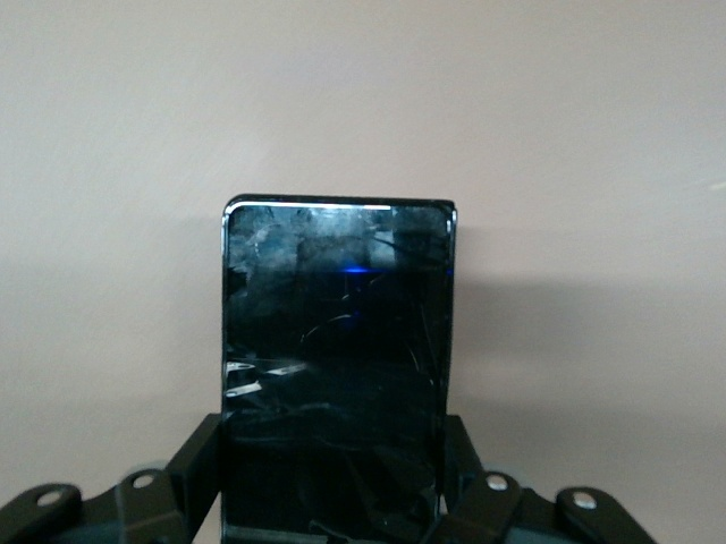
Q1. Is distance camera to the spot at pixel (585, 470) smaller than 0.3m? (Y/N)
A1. Y

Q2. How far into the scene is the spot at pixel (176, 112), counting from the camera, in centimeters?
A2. 17.5

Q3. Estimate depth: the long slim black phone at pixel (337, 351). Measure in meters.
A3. 0.138

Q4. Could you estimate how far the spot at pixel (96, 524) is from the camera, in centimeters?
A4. 10.2

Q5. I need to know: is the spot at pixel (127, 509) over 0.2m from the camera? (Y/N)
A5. N

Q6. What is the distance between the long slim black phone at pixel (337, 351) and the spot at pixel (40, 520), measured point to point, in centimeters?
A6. 8.1

